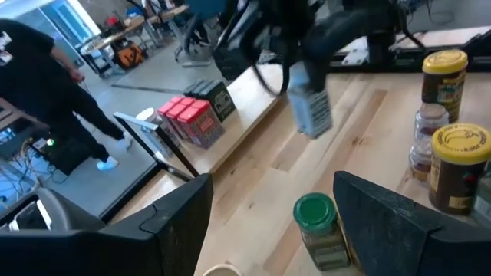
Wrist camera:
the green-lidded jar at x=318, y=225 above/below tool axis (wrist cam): down by 10.8 centimetres
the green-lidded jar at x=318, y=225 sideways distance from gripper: right by 6.0 centimetres
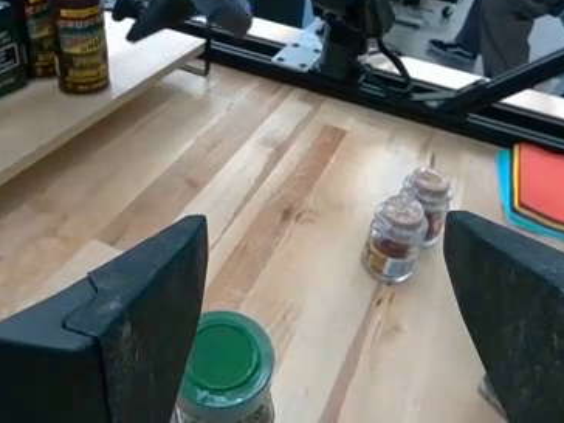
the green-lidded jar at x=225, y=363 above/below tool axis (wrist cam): down by 9.7 centimetres
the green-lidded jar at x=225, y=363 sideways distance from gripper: left by 3.0 centimetres
